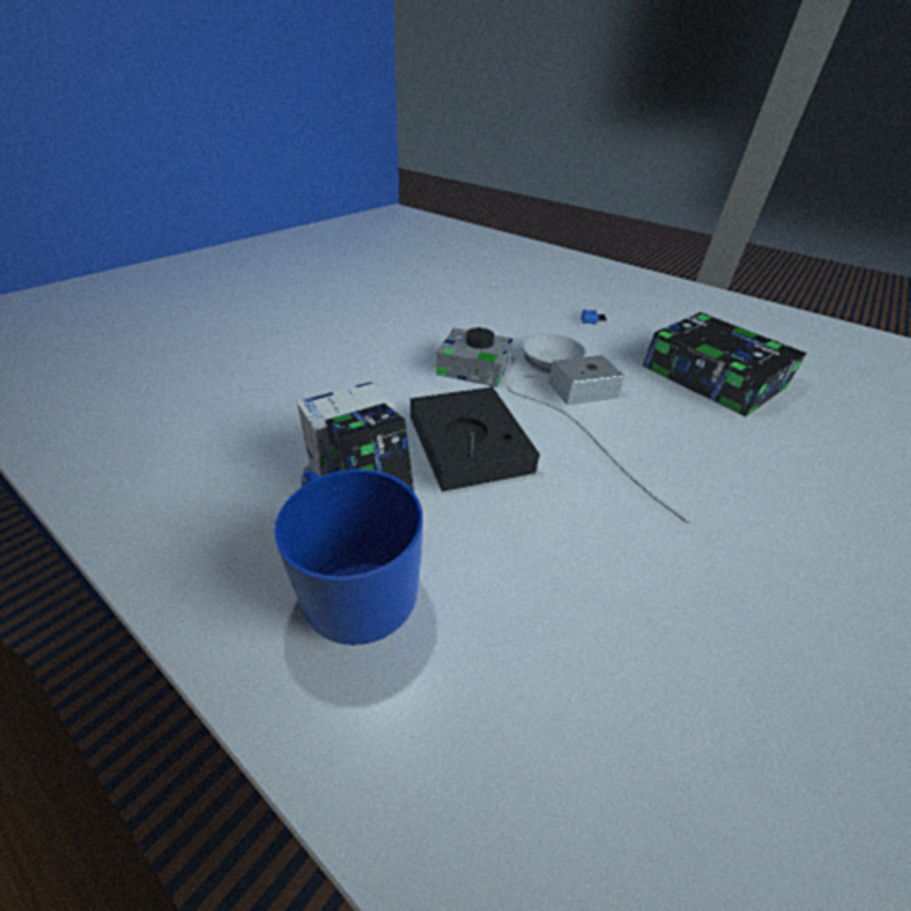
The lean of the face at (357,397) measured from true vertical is 90°.
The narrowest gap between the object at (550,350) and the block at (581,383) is 8 millimetres.
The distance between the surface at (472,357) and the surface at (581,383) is 140 millimetres.
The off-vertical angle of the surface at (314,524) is 3°.
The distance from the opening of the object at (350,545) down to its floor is 84 millimetres.
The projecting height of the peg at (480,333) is 13 millimetres.
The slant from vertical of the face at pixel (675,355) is 0°.
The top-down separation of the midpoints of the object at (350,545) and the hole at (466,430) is 200 millimetres.
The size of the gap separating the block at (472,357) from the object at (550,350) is 16 millimetres.
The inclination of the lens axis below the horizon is 41°.
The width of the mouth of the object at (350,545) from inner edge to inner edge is 93 millimetres.
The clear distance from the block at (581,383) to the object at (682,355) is 81 millimetres.
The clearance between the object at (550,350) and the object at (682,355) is 85 millimetres.
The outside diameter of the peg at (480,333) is 38 millimetres.
